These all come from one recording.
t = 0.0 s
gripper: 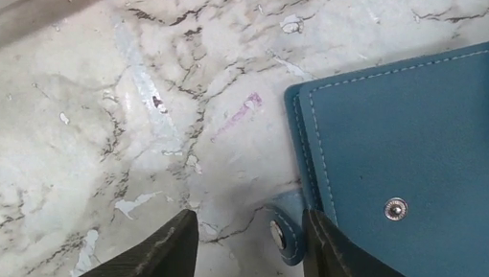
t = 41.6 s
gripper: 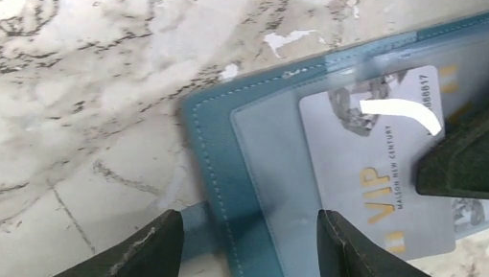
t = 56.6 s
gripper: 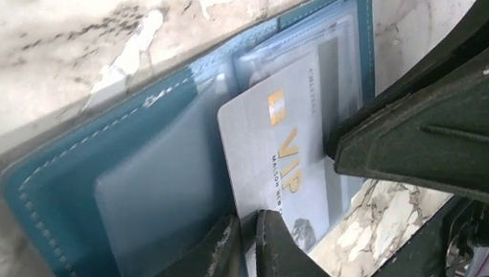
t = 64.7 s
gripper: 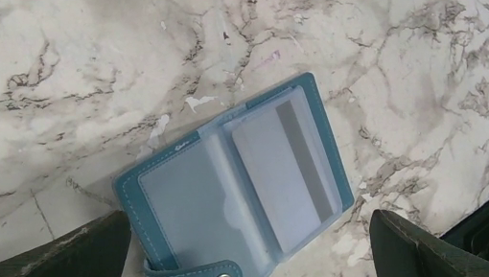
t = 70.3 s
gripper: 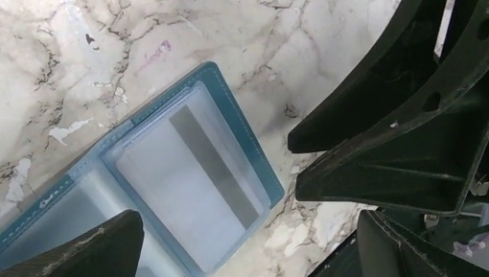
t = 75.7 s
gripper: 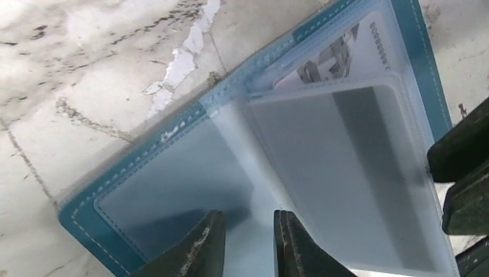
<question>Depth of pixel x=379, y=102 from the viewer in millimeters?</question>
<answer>116 millimeters</answer>
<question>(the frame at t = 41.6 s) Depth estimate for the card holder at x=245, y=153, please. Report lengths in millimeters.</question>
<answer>161 millimeters</answer>
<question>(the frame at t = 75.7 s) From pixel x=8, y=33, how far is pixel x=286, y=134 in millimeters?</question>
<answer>89 millimeters</answer>
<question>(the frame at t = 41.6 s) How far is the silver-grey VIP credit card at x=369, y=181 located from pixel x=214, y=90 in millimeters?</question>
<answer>74 millimeters</answer>
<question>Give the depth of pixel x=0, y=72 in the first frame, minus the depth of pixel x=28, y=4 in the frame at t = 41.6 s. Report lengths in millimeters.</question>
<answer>45 millimeters</answer>
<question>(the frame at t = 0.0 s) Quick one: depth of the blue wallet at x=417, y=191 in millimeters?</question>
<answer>153 millimeters</answer>
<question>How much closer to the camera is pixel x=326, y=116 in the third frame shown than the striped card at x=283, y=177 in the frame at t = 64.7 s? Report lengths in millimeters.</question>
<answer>83 millimeters</answer>
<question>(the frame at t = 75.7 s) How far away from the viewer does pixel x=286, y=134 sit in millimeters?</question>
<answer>147 millimeters</answer>
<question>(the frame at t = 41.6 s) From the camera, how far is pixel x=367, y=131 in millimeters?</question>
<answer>163 millimeters</answer>
